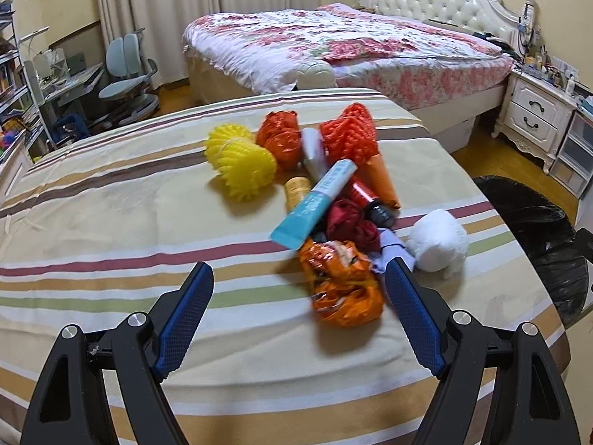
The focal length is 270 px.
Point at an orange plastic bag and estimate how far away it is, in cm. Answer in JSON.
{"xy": [343, 287], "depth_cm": 14.3}
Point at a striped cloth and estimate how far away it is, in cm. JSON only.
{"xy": [109, 222], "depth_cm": 22.3}
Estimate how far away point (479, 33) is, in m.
1.261
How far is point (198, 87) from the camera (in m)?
1.852
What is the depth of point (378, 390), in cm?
11.7
